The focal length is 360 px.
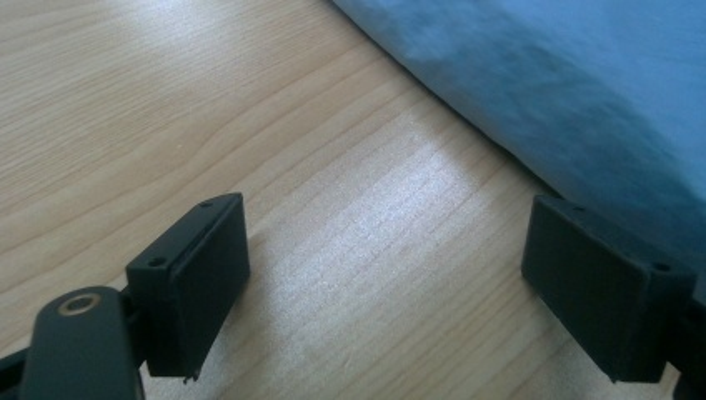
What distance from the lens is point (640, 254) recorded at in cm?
6.2

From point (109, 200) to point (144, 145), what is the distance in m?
0.02

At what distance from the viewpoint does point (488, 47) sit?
110 millimetres

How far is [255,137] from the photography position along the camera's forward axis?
0.411ft

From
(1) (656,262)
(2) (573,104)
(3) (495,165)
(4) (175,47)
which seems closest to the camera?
(1) (656,262)

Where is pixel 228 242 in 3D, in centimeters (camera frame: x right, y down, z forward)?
(-2.8, 1.0, 8.2)

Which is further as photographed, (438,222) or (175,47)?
(175,47)

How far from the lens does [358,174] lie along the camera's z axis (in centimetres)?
11.8

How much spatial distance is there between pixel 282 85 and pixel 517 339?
11.4 centimetres

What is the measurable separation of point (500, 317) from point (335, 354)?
0.149 ft

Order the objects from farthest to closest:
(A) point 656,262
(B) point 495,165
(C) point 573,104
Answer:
(B) point 495,165 > (C) point 573,104 > (A) point 656,262

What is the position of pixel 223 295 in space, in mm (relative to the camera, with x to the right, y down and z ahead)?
(-28, 21, 79)

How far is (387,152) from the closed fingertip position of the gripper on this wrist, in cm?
2.5

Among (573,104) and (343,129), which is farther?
(343,129)

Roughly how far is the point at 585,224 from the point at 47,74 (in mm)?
187

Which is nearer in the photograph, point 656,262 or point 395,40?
point 656,262

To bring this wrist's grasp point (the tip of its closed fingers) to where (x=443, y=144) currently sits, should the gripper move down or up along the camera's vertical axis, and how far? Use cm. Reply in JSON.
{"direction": "up", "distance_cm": 2.7}

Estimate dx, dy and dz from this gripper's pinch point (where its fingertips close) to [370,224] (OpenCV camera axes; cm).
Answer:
(-0.4, 0.0, -0.3)

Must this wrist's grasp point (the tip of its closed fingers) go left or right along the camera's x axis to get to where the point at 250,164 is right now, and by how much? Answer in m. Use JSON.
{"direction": "left", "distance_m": 0.044}

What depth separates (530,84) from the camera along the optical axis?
0.342ft

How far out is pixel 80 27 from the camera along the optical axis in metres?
0.15

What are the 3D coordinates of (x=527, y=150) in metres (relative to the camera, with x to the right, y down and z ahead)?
(0.053, -0.015, 0.110)

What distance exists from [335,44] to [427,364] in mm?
122

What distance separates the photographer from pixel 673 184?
0.07 meters

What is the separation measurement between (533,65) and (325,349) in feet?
0.32

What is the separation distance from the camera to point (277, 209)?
11.3 centimetres

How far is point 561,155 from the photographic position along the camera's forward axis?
3.64 inches
